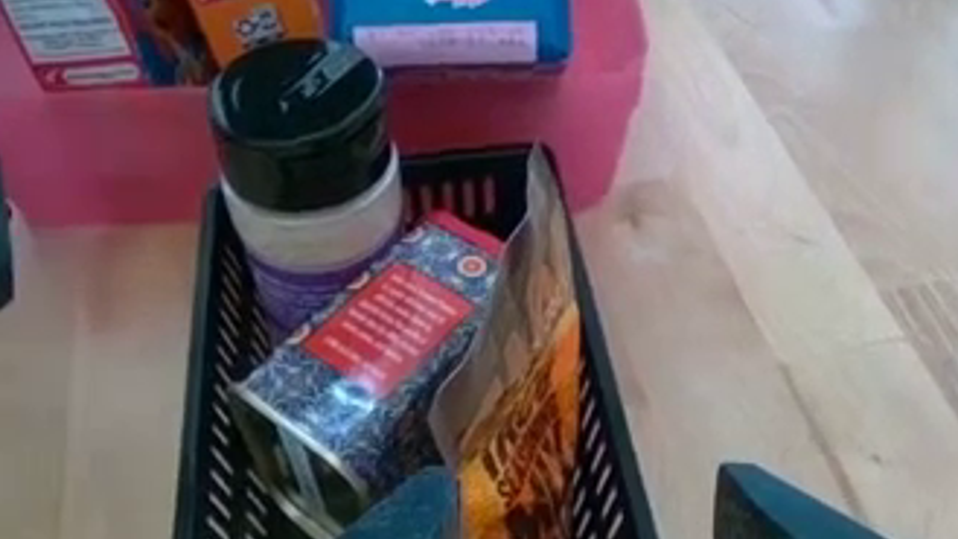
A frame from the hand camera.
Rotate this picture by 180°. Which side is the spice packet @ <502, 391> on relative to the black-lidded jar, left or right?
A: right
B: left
B
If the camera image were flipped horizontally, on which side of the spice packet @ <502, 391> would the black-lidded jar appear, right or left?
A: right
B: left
A
